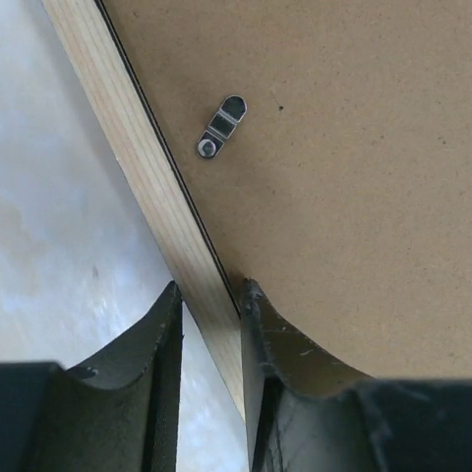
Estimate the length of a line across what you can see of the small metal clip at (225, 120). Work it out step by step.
Physical size ≈ 2.4 cm
Opposite edges: (201, 157), (241, 97)
Size in pixels = √((241 − 201)² + (157 − 97)²) = 72 px
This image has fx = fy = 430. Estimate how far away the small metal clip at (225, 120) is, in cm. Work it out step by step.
Distance = focal length × physical size / size in pixels = 430 × 2.4 / 72 = 14.3 cm
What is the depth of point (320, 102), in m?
0.15
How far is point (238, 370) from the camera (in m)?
0.16
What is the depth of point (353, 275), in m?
0.16
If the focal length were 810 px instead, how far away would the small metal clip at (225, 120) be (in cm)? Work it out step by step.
Distance = focal length × physical size / size in pixels = 810 × 2.4 / 72 = 27.0 cm
